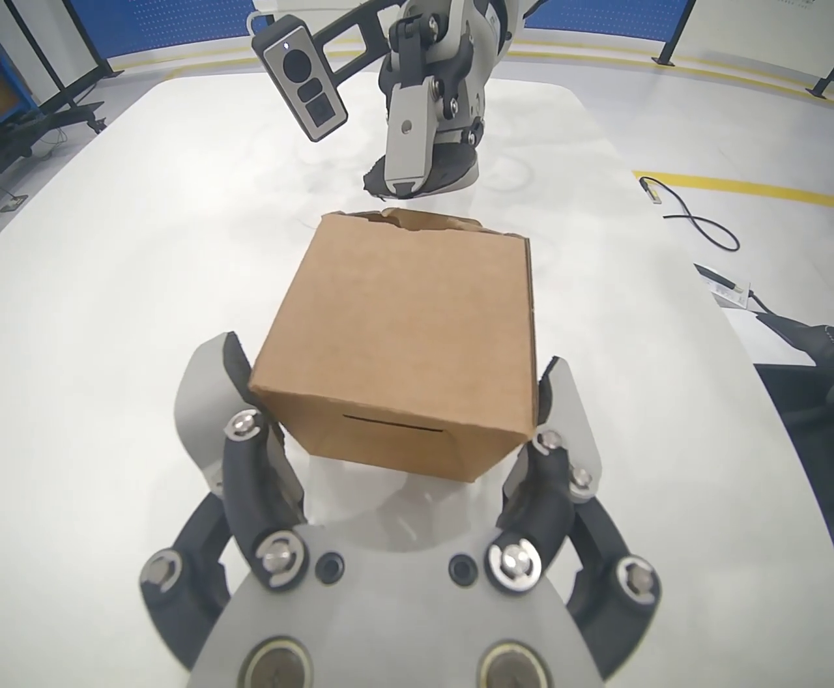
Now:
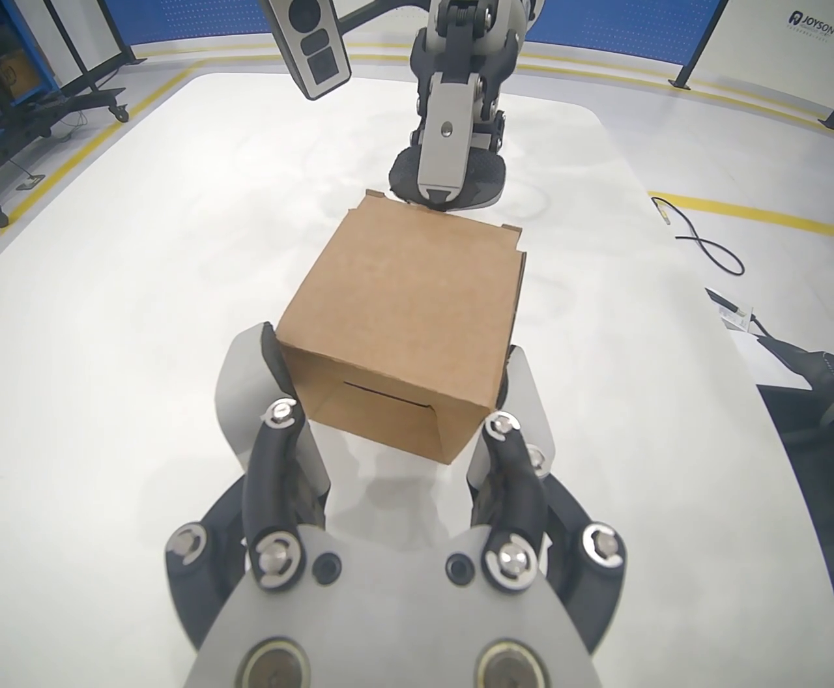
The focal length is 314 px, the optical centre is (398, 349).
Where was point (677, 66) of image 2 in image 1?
[660, 43]
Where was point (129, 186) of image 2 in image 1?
[85, 202]
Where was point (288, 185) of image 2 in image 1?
[247, 188]
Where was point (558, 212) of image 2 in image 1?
[535, 197]
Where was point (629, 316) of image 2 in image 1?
[615, 304]
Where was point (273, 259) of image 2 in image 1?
[229, 268]
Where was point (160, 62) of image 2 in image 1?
[138, 74]
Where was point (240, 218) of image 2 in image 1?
[196, 227]
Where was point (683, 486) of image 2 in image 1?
[681, 492]
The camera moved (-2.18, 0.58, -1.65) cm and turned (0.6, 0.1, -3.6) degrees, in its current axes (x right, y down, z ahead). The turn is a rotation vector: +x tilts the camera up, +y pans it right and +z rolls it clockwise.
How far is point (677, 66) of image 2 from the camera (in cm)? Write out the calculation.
In image 1: (660, 43)
Lens distortion: too large to triangulate
Depth by eye ≈ 208.0 cm
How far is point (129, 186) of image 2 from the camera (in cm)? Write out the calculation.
In image 1: (85, 202)
Lens distortion: too large to triangulate
Depth by eye ≈ 28.3 cm
